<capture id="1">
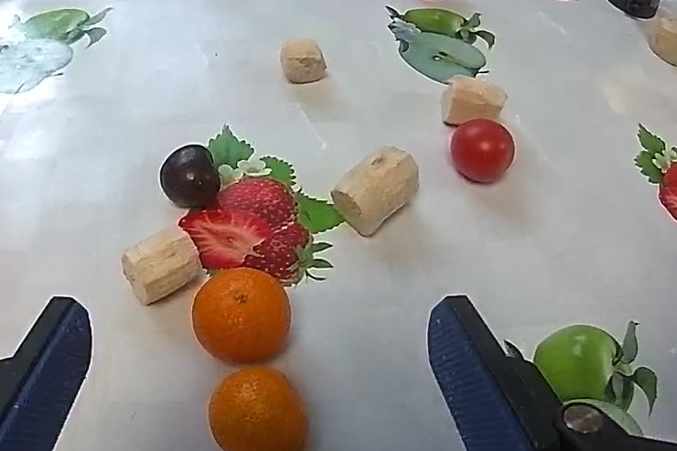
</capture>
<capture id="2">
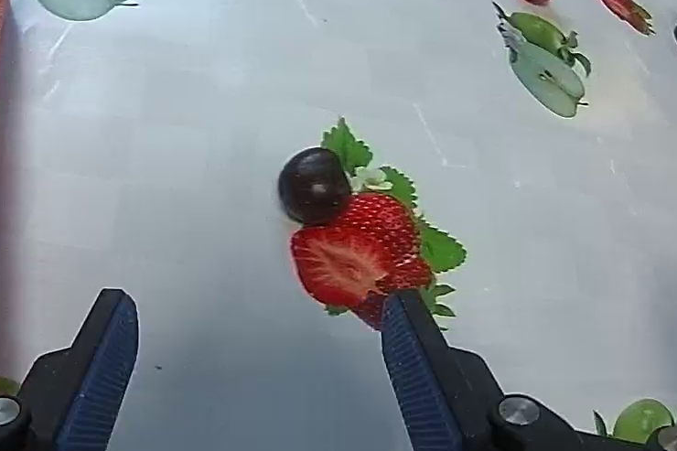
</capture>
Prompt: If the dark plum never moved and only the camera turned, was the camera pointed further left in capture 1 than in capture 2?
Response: No.

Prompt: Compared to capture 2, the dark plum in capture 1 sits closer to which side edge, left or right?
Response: Left.

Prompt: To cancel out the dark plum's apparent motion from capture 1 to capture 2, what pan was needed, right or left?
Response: Right.

